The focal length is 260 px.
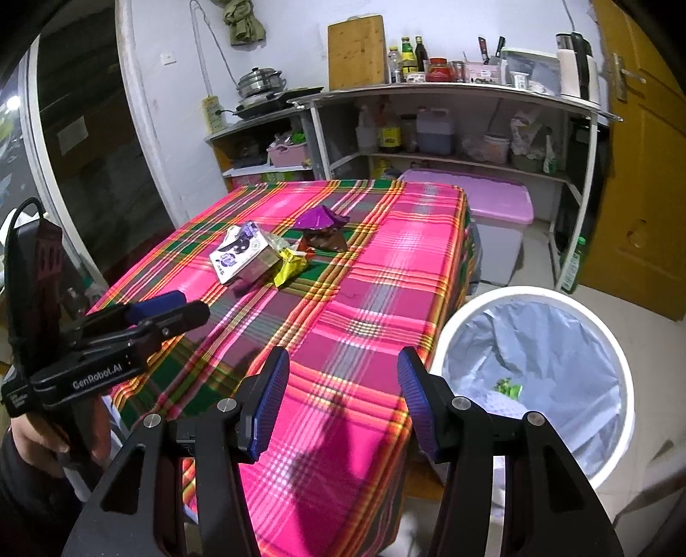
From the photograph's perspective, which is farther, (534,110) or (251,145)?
(251,145)

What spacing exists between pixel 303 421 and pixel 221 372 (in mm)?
96

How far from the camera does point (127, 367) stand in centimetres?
10.0

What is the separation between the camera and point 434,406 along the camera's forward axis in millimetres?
75

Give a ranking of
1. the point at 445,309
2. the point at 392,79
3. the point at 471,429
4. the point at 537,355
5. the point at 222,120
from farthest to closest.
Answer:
the point at 222,120
the point at 392,79
the point at 537,355
the point at 445,309
the point at 471,429

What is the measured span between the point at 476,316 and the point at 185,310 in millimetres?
272

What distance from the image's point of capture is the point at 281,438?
16.4cm

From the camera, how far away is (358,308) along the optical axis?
251 millimetres

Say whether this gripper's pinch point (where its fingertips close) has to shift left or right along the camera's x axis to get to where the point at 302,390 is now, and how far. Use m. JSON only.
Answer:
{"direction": "left", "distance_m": 0.032}

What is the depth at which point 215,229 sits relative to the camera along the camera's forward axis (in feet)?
1.571

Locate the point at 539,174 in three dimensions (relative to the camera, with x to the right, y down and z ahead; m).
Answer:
(0.792, -0.453, 0.760)

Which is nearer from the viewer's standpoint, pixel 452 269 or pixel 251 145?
pixel 452 269

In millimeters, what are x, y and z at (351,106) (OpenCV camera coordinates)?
(51, -890, 1073)

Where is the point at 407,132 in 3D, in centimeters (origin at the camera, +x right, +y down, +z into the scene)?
(30.1, -71.0, 102.6)

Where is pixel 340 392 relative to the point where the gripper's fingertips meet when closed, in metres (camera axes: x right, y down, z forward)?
(-0.002, 0.042, 0.058)

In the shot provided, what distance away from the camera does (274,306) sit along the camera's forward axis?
273 millimetres

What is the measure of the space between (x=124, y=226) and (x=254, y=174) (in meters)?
2.249

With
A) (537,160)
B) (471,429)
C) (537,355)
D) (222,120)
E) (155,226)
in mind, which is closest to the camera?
(471,429)

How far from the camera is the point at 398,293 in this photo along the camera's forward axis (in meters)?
0.256

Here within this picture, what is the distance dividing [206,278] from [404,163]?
1128mm

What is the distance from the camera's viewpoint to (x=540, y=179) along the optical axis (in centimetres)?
90.0

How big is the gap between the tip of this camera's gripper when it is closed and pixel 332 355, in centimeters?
8.7

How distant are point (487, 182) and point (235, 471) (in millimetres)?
1137

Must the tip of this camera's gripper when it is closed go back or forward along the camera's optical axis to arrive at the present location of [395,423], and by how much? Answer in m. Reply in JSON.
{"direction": "forward", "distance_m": 0.033}

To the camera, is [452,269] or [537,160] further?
[537,160]

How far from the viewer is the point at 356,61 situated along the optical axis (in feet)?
3.028

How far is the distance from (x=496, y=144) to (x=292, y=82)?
1185 mm
